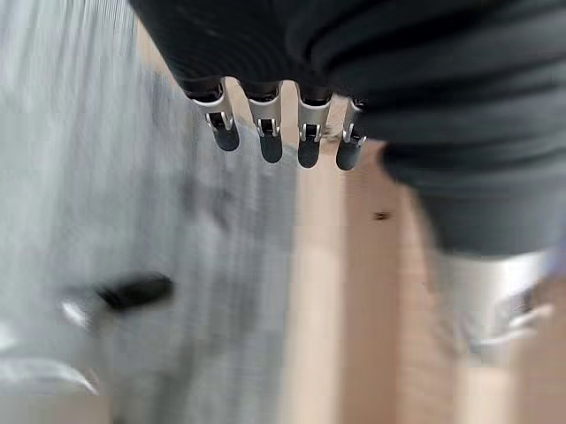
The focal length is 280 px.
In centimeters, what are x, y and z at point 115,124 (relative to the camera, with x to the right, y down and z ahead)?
(-35.0, -20.5, 55.8)

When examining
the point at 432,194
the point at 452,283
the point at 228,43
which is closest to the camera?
the point at 228,43

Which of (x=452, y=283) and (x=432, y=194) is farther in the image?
(x=452, y=283)

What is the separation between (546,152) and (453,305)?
9.8cm

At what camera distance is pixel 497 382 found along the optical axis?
32.8 centimetres

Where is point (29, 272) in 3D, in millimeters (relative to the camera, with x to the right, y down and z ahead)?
(-446, 79, 473)

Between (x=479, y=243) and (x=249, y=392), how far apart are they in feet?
2.17

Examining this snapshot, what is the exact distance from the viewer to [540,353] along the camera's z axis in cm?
36.8

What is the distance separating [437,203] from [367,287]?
2.223ft

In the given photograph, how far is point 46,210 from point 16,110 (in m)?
0.18

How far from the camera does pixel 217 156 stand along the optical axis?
64.7 centimetres

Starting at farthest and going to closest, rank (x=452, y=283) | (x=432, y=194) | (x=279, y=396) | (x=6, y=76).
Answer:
1. (x=279, y=396)
2. (x=6, y=76)
3. (x=452, y=283)
4. (x=432, y=194)

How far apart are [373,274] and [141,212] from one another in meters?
0.58

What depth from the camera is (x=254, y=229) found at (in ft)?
2.20

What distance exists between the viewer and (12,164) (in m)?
0.48

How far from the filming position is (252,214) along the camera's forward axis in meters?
0.67

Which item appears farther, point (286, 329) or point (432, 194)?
point (286, 329)

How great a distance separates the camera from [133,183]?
0.56m

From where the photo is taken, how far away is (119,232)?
0.54 meters

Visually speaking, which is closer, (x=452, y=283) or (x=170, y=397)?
(x=452, y=283)

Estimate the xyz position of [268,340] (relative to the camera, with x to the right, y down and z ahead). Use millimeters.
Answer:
(-52, 271, 659)

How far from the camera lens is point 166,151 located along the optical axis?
1.957ft

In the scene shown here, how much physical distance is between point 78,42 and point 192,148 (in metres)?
0.28
